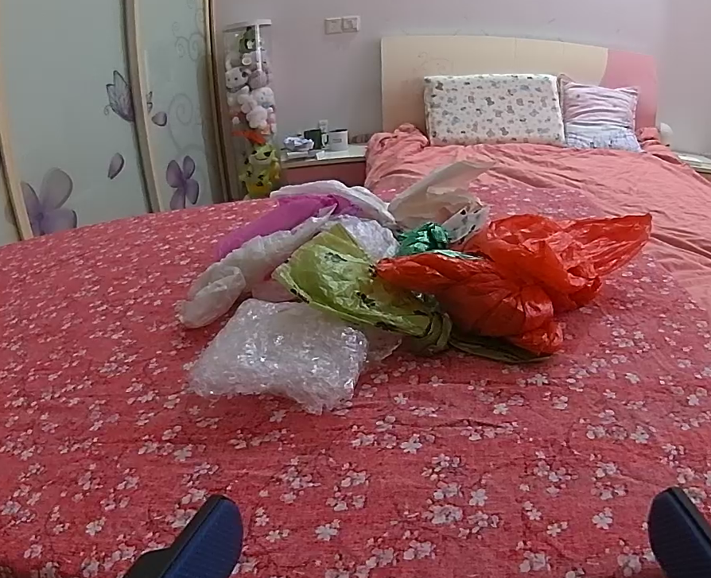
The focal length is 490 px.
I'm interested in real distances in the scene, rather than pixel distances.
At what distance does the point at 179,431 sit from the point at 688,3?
3177mm

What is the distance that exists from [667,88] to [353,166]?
6.160 ft

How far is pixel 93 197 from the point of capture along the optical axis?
1.468m

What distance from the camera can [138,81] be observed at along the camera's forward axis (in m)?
1.644

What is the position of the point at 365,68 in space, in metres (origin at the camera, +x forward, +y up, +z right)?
(2.416, 1.164, 0.010)

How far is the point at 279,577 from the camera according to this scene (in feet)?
0.612

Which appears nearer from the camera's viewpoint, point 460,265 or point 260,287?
point 460,265

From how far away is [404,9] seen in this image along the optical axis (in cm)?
225.8

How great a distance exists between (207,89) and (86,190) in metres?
1.193

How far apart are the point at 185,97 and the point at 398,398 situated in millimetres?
2247

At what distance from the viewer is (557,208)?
0.582 meters

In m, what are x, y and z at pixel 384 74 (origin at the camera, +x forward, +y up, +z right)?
(2.338, 1.097, 0.107)

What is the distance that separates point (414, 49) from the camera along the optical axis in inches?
89.86

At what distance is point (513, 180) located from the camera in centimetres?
168.4

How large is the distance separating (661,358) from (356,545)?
0.246 metres

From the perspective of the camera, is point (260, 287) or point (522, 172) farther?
point (522, 172)

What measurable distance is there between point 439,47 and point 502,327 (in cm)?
234.9

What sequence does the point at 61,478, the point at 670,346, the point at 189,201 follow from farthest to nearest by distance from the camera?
1. the point at 189,201
2. the point at 670,346
3. the point at 61,478

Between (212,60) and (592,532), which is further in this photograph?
(212,60)

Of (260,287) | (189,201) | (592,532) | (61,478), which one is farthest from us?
(189,201)

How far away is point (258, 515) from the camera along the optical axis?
0.220 meters

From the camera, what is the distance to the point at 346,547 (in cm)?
19.8

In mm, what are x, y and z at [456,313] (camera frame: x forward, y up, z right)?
(321, -16, 67)
